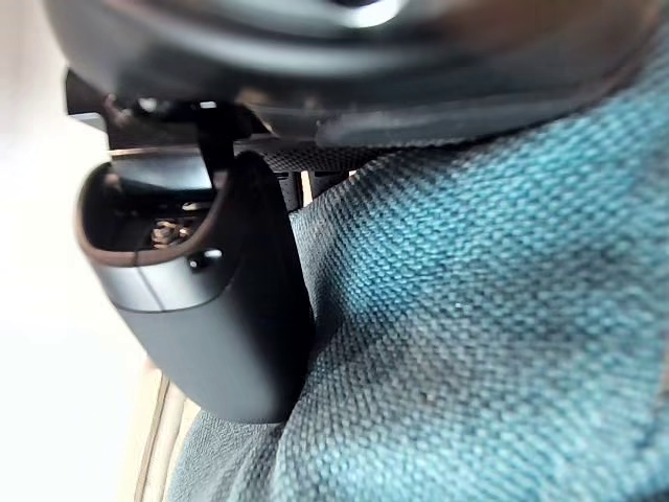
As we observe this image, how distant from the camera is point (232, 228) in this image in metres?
0.053

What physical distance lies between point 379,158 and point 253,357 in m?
0.049

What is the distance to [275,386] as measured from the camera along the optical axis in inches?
2.70

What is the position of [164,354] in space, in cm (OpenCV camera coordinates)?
(-3.6, 2.1, 6.4)

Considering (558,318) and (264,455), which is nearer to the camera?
(558,318)

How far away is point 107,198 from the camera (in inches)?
2.26

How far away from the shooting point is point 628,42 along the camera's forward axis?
3.3 cm

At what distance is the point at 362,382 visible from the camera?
62 mm

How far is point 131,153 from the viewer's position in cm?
5.0

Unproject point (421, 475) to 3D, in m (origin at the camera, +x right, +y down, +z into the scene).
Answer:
(0.013, 0.035, 0.050)

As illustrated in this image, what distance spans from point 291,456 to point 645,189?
71 millimetres

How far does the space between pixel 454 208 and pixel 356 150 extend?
2.3cm

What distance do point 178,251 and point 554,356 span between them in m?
0.056

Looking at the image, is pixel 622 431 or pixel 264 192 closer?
pixel 622 431

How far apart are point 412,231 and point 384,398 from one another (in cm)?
3.2

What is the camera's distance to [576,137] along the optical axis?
0.135 feet

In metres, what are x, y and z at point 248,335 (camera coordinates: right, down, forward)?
(-0.018, 0.016, 0.062)

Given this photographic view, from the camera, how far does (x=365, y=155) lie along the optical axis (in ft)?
0.217

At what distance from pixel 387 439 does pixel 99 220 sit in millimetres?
63

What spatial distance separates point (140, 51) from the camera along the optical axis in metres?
0.038

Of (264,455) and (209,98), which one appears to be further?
(264,455)
